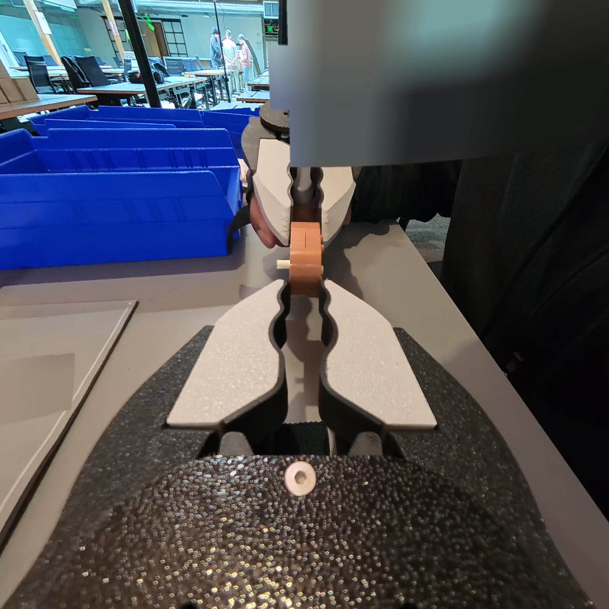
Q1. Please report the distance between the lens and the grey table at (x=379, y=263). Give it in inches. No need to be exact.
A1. 13 inches.

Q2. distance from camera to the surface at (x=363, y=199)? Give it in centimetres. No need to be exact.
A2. 36 centimetres.

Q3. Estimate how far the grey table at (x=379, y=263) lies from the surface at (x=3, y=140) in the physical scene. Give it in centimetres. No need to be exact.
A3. 49 centimetres.

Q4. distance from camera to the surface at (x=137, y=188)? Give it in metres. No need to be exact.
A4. 0.24 metres.

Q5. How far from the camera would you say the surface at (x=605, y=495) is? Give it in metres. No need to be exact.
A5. 0.16 metres.

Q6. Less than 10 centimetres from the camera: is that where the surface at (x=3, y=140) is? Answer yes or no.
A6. No.

